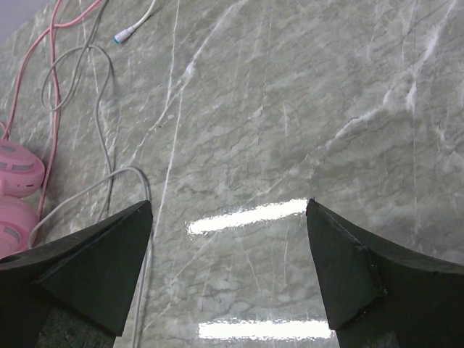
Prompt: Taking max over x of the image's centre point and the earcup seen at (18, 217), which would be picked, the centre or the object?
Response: the centre

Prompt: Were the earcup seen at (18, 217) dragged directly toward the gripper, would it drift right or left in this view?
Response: right

